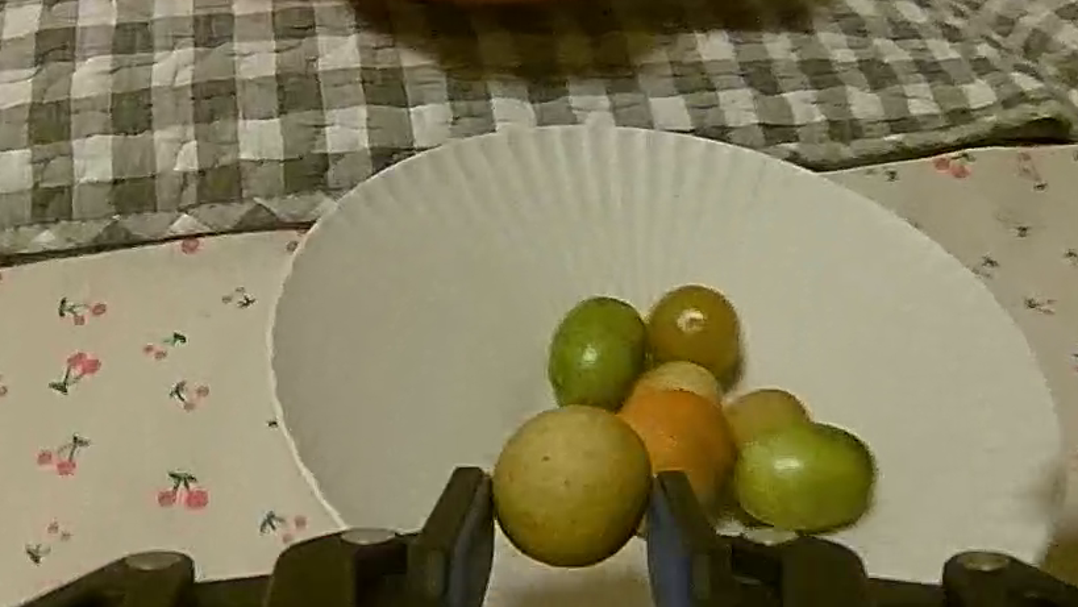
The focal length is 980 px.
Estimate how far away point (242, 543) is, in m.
0.234
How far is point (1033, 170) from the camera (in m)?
0.396
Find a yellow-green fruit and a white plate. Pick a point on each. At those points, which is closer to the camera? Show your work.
Yellow-green fruit: at (573, 485), depth ≈ 14.0 cm
White plate: at (454, 221), depth ≈ 29.5 cm
Comparison: 14.0 < 29.5
Closer: yellow-green fruit
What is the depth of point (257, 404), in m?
0.270
